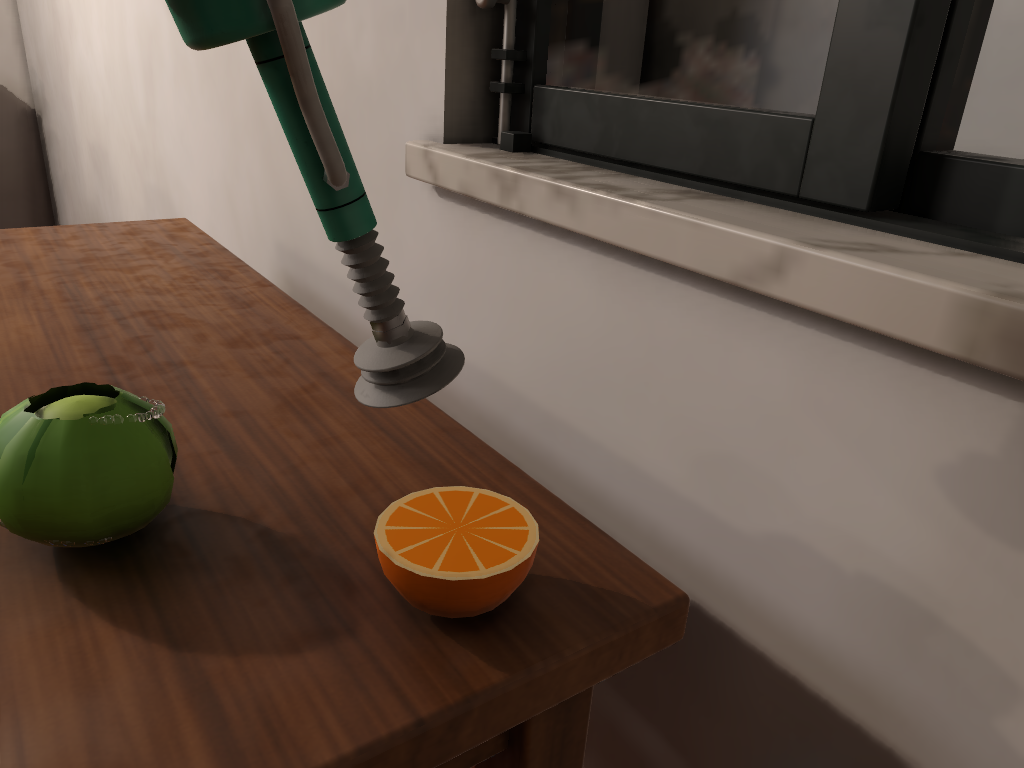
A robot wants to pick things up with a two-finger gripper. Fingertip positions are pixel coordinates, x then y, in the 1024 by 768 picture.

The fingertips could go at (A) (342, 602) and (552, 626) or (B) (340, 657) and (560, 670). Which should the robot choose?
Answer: A

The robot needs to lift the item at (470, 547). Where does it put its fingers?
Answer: [[354, 576], [555, 581]]

